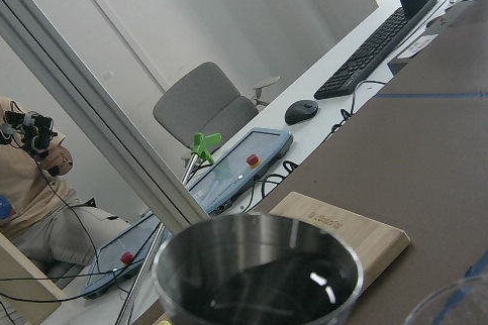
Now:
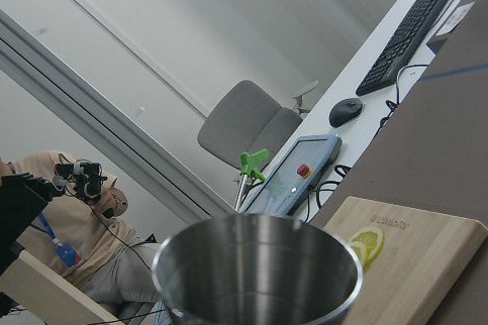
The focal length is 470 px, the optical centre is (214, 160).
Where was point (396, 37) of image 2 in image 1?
[361, 51]
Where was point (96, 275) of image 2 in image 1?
[29, 230]
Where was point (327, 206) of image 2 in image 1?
[270, 197]
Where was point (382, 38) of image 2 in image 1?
[347, 49]
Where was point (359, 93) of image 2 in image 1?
[317, 96]
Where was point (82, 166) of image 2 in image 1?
[33, 117]
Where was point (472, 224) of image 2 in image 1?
[397, 233]
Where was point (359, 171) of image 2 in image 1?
[305, 169]
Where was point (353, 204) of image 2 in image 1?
[295, 199]
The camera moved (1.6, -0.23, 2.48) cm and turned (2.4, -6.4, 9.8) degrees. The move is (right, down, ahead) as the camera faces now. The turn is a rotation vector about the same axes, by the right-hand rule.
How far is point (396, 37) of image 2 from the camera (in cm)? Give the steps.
Same point in image 1: (361, 51)
Lens distortion: small
Corrected for the turn = (361, 51) rotated by (-2.4, 6.4, -9.8) degrees = (399, 39)
Disparity in x = 399 − 396 = 3 px, too small to triangulate
Depth by eye ≈ 129.2 cm
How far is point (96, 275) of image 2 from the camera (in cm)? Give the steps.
Same point in image 1: (29, 230)
Lens distortion: small
Corrected for the turn = (29, 230) rotated by (-2.4, 6.4, -9.8) degrees = (101, 273)
Disparity in x = 101 − 96 = 5 px, too small to triangulate
Depth by eye ≈ 168.0 cm
